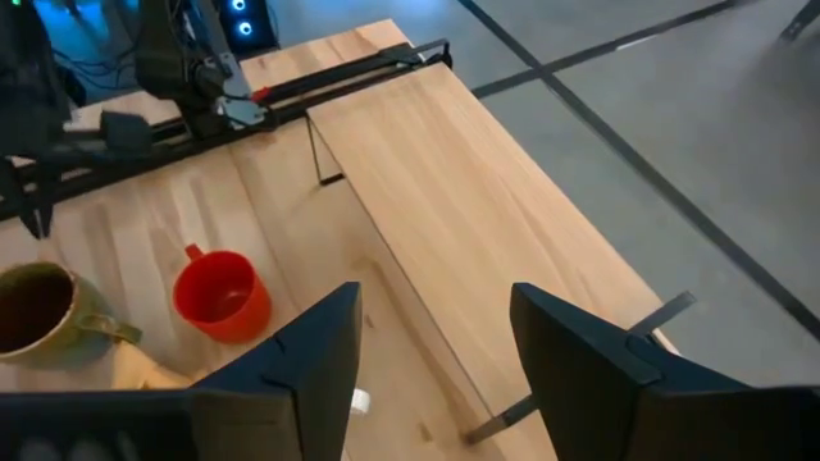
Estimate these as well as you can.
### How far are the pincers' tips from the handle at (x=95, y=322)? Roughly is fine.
Estimated at 17 inches.

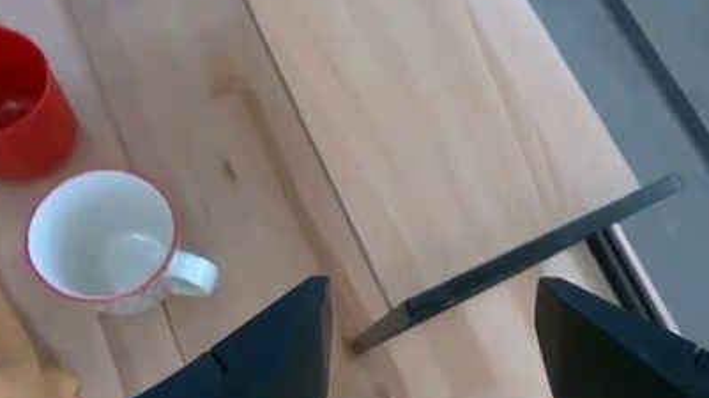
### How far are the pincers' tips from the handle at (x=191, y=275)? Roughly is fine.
Estimated at 11 inches.

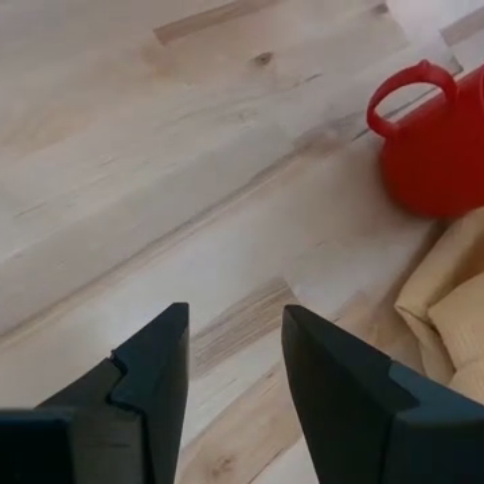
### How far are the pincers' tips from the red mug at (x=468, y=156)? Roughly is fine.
Estimated at 10 inches.

